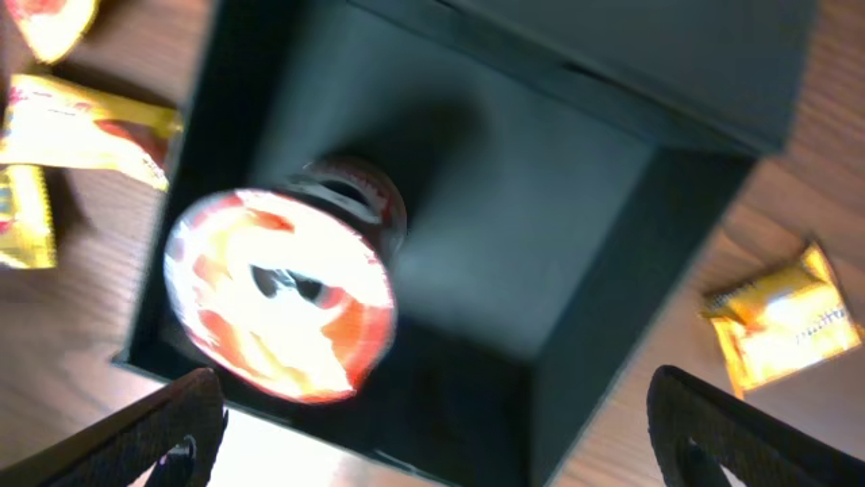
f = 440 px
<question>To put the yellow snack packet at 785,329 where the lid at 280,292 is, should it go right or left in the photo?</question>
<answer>Left</answer>
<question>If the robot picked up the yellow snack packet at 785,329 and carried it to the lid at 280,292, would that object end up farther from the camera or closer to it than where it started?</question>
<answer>Closer</answer>
